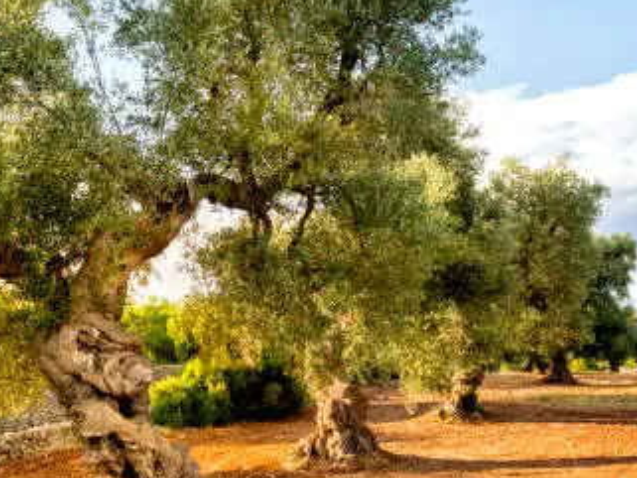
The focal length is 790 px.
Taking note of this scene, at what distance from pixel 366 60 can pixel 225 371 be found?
25111mm

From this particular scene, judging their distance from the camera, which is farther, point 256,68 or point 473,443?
point 473,443

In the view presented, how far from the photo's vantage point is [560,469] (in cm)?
2459

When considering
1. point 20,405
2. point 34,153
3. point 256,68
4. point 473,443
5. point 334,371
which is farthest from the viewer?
point 473,443

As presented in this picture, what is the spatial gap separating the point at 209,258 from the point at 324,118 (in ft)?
13.3

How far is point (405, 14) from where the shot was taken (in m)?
20.1

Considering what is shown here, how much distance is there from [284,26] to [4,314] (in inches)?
342

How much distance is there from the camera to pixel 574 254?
42.1 metres

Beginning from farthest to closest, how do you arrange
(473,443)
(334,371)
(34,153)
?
(473,443) > (334,371) > (34,153)

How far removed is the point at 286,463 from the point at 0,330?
43.2 feet

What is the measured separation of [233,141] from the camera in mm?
14912

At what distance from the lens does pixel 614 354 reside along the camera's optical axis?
259 ft

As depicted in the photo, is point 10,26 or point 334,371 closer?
point 10,26

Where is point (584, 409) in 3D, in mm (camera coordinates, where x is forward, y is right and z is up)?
(45501, 14868, -9570)

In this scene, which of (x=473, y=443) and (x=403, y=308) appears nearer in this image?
(x=403, y=308)

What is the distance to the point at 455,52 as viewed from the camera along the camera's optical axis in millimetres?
20361

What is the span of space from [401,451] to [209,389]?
14.8 meters

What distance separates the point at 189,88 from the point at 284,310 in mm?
5269

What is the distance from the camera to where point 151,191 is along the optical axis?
46.3ft

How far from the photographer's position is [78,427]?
1378cm

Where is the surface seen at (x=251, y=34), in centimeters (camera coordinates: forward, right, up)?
(1713, -149, 450)

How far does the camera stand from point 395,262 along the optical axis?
17686 mm

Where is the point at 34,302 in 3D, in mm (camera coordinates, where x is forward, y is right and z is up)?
(13547, -4993, -1117)
